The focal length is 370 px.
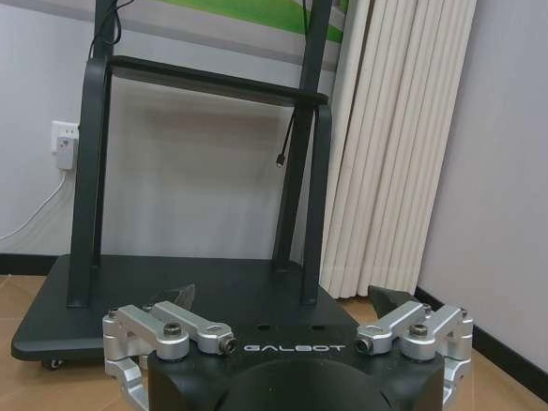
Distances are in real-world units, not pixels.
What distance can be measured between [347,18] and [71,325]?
3.349 feet

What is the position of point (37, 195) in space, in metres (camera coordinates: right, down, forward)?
(-0.637, -0.027, 0.963)

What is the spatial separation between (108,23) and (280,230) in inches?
26.53

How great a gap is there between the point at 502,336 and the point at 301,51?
3.128 feet

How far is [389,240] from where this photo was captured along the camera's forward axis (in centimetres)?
114.4

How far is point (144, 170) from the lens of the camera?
40.60 inches

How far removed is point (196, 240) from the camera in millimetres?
1122

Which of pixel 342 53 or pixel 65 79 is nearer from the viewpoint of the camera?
pixel 65 79

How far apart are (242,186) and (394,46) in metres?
0.579

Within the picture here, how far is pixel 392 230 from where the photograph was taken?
1.138 m

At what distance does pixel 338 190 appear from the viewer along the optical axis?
1.063m

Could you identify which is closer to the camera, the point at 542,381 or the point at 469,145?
the point at 542,381

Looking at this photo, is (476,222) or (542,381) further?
(476,222)

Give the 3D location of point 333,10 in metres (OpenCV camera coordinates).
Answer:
(0.175, -0.573, 1.080)

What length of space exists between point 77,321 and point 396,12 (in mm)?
1063

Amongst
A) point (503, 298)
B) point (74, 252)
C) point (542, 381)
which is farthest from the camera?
point (503, 298)

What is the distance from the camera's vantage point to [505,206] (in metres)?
0.970

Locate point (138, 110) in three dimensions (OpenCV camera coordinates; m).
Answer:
(-0.370, -0.260, 0.990)

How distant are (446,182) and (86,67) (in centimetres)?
103.2

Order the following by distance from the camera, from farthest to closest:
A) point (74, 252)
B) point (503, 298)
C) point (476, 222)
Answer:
point (476, 222) → point (503, 298) → point (74, 252)

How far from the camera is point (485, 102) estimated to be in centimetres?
104.3

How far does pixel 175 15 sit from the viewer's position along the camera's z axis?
963mm

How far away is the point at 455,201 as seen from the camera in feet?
3.670
